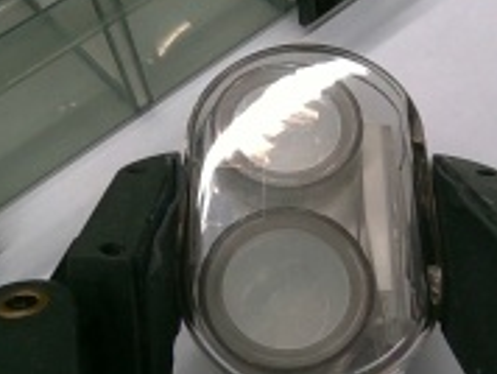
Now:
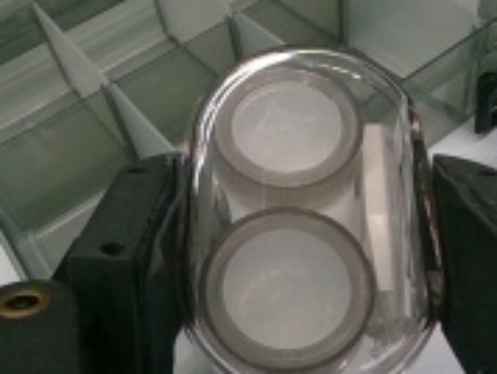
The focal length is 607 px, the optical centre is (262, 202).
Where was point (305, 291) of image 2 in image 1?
moved
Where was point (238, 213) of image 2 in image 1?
moved
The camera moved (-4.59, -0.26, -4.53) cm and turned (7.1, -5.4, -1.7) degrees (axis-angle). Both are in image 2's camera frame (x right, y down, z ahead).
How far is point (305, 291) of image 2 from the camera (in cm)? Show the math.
In image 1: it moved, so can't triangulate
Depth by eye ~ 8.1 cm
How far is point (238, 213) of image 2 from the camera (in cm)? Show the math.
In image 1: it moved, so can't triangulate
Depth by eye ~ 8.9 cm
